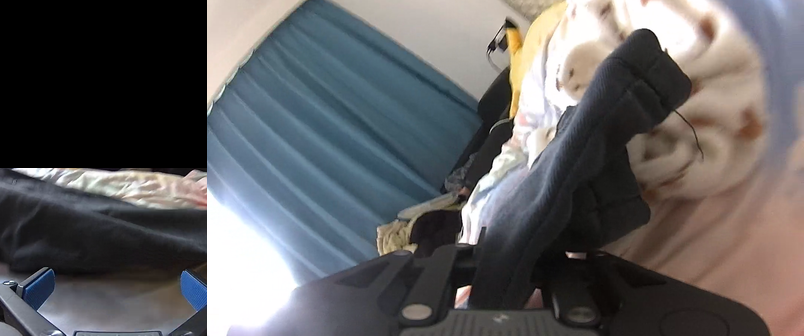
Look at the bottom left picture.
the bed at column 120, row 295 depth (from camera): 25.2 cm
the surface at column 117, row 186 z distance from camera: 53.1 cm
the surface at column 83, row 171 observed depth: 56.4 cm
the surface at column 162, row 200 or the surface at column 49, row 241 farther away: The surface at column 162, row 200
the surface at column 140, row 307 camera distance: 24.2 cm
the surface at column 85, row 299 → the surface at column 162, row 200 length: 36.4 cm
